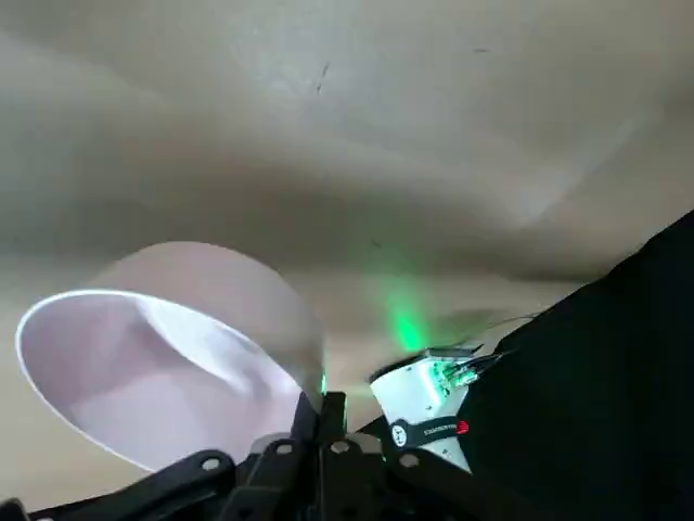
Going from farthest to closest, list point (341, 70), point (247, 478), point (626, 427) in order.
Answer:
1. point (626, 427)
2. point (341, 70)
3. point (247, 478)

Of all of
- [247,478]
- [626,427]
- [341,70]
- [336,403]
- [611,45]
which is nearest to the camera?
[247,478]

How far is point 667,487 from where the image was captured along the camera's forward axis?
1.904ft

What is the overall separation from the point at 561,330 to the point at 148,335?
708 millimetres

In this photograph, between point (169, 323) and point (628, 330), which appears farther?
point (628, 330)

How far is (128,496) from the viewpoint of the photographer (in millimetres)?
91

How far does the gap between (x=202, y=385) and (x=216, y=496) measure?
0.515 feet

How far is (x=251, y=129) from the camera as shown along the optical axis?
26.9 cm

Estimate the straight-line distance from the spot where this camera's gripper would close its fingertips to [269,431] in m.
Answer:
0.076

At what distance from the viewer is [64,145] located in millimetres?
242

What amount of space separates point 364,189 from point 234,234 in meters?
0.115

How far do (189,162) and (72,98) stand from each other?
7.2 cm

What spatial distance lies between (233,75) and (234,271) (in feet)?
0.458

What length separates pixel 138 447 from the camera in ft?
0.645

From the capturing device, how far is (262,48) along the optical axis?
228mm

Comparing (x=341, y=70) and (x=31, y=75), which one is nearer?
(x=31, y=75)

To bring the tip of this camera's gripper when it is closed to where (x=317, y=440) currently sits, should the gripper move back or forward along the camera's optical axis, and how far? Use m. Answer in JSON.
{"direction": "back", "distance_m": 0.038}

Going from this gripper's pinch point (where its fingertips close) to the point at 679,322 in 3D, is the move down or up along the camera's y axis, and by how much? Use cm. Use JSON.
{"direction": "down", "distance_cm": 2.9}

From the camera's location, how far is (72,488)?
0.861 m

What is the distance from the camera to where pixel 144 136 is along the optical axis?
9.88 inches

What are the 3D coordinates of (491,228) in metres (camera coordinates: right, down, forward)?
(0.156, -0.037, 0.457)

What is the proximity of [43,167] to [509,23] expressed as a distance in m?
0.296

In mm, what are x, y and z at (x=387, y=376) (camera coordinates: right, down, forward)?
(73, 211, 780)

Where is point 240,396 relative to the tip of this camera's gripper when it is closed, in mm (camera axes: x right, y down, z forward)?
(-51, 19, 75)

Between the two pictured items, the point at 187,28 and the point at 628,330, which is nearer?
the point at 187,28

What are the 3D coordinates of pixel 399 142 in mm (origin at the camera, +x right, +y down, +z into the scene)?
(38, -90, 315)

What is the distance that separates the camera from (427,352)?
0.762 meters
